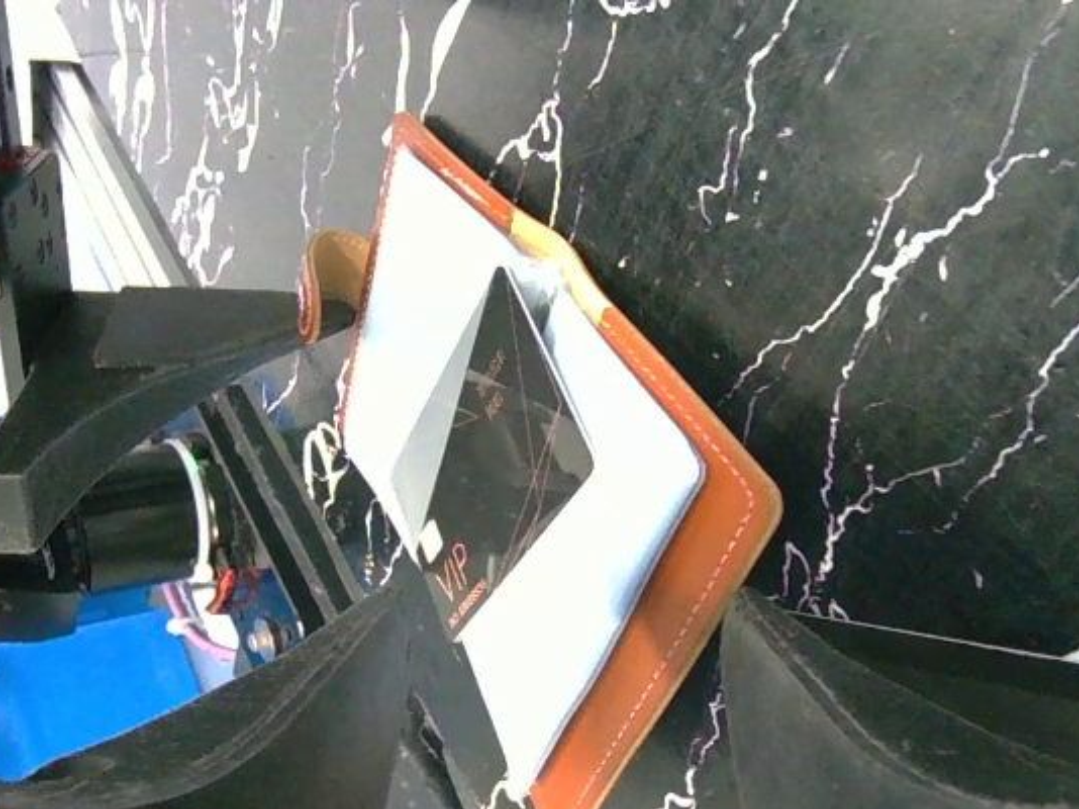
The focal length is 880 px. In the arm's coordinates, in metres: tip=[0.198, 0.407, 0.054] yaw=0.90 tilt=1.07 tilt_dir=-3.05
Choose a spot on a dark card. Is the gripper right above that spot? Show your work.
Dark card: pixel (516, 464)
Where the gripper would land: (671, 578)
Gap right in the image ≈ -0.048 m
Gap up in the image ≈ 0.017 m
Image right, in the arm's axes = (cos(yaw), sin(yaw)) = (cos(0.90), sin(0.90)) = (0.622, 0.783)
Image up, in the arm's axes = (-sin(yaw), cos(yaw)) = (-0.783, 0.622)
Move = gap right × image right + gap up × image up = -0.048 × (0.622, 0.783) + 0.017 × (-0.783, 0.622) = (-0.043, -0.027) m
Target = tip + move = (0.198, 0.407) + (-0.043, -0.027) = (0.155, 0.380) m
Length of the move = √((-0.043)² + (-0.027)²) = 0.051 m
Lined up (within 0.02 m)? 0.051 ≥ 0.02, so no
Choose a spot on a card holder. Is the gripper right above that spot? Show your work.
Card holder: pixel (730, 520)
Where the gripper would land: (671, 578)
Gap right in the image ≈ 0.014 m
Gap up in the image ≈ 0.013 m
Image right, in the arm's axes = (cos(yaw), sin(yaw)) = (cos(0.90), sin(0.90)) = (0.622, 0.783)
Image up, in the arm's axes = (-sin(yaw), cos(yaw)) = (-0.783, 0.622)
Move = gap right × image right + gap up × image up = 0.014 × (0.622, 0.783) + 0.013 × (-0.783, 0.622) = (-0.001, 0.019) m
Target = tip + move = (0.198, 0.407) + (-0.001, 0.019) = (0.197, 0.426) m
Length of the move = √((-0.001)² + 0.019²) = 0.019 m
Lined up (within 0.02 m)? 0.019 < 0.02, so yes
